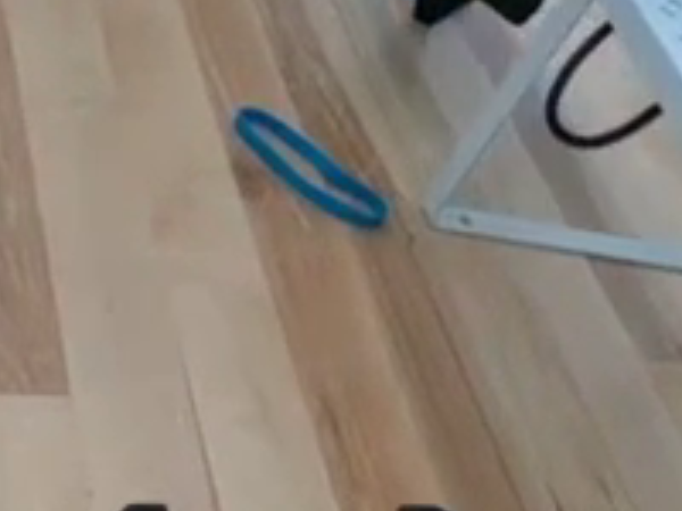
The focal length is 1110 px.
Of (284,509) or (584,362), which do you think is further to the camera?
(584,362)

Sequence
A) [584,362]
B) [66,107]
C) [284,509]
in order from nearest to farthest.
[284,509]
[66,107]
[584,362]

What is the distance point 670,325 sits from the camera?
0.536 m

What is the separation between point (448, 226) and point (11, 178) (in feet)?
0.649

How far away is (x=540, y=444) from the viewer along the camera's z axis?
0.441 metres

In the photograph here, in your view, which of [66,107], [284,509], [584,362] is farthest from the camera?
[584,362]

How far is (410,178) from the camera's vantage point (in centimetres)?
52.6

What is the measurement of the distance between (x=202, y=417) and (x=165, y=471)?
0.029m

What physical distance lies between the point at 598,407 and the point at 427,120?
17.2 cm

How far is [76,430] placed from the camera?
1.134ft

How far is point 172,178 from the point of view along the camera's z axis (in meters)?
0.451

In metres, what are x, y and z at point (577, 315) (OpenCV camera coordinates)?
(0.103, 0.028, 0.510)

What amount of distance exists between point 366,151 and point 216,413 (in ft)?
0.614

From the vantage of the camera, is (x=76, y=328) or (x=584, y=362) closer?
(x=76, y=328)

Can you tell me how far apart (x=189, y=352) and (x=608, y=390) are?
7.50 inches

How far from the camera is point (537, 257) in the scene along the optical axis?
1.727 feet

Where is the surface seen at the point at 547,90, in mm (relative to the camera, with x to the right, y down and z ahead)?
(110, -89, 643)

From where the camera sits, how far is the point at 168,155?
1.514 feet

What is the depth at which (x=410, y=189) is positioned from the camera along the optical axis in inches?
20.54

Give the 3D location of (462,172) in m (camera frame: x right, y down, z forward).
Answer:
(0.051, -0.036, 0.508)

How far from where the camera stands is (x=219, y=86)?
511 mm

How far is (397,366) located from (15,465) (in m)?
0.163
